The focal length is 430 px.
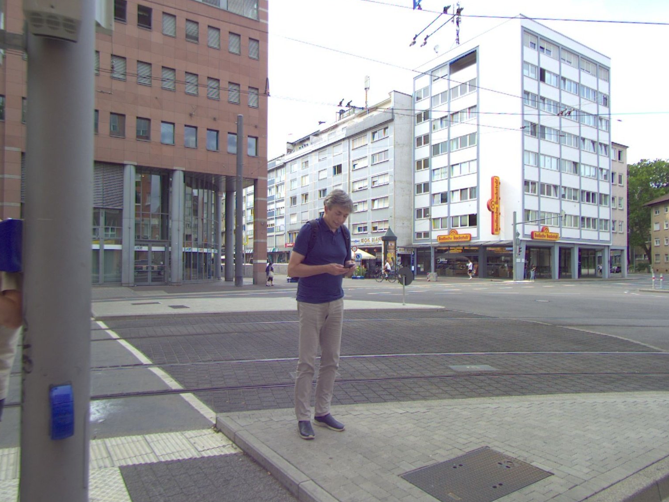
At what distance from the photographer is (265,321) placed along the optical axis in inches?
421

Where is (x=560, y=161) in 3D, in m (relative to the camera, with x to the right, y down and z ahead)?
(24.33, -9.27, 48.80)

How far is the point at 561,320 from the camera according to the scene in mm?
11701

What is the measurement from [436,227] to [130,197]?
36.1m

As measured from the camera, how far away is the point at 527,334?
9.14m

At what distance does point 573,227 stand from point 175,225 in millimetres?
42611

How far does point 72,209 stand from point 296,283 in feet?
6.87

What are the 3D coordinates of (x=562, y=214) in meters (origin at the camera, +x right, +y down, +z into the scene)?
(24.31, -3.78, 48.24)

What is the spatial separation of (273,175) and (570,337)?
73060 millimetres

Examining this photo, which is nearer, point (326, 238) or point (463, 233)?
point (326, 238)

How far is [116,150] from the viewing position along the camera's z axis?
23686 mm

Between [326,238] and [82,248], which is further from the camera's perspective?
[326,238]

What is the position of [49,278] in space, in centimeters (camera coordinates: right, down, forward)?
(-106, 10, 154)

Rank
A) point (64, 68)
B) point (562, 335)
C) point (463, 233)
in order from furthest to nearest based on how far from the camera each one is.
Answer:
1. point (463, 233)
2. point (562, 335)
3. point (64, 68)

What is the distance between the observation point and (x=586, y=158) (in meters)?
51.0

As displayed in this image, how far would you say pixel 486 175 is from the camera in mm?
46213

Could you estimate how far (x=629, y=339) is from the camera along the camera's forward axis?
8.71 m

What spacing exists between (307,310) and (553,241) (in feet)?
164

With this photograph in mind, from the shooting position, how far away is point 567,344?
8237mm

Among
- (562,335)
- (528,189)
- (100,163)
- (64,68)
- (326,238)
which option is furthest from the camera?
(528,189)

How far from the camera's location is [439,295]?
18.2m

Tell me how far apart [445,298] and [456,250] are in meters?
34.1

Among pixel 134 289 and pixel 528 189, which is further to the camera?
pixel 528 189
